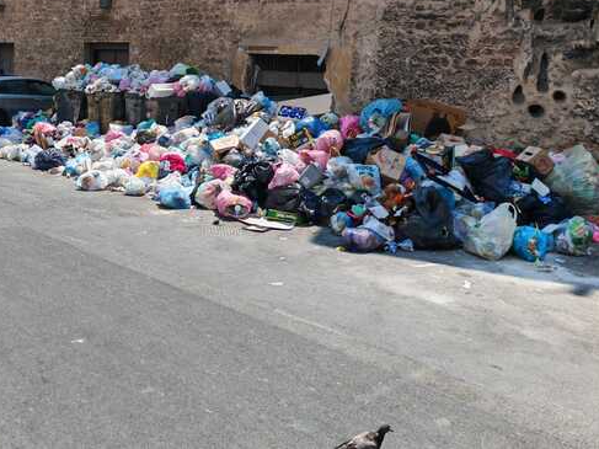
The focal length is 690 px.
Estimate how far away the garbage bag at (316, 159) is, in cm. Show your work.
Opposite edges: (297, 152), (328, 161)
Physical size ~ 39.7 cm
Size in pixels = sqrt((328 - 297)**2 + (161 - 152)**2) = 32 px
Depth = focal length * physical size / size in pixels = 690 * 39.7 / 32 = 856.0 cm
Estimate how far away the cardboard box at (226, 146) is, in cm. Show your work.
Opposite edges: (212, 148), (239, 137)
Physical size ~ 40.4 cm
Size in pixels = sqrt((239 - 212)**2 + (148 - 137)**2) = 29 px
Depth = focal length * physical size / size in pixels = 690 * 40.4 / 29 = 961.2 cm
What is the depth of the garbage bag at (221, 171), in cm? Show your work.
Opposite edges: (209, 168), (235, 174)
Physical size ~ 34.1 cm
Size in pixels = sqrt((235 - 209)**2 + (174 - 168)**2) = 27 px
Depth = focal length * physical size / size in pixels = 690 * 34.1 / 27 = 871.4 cm
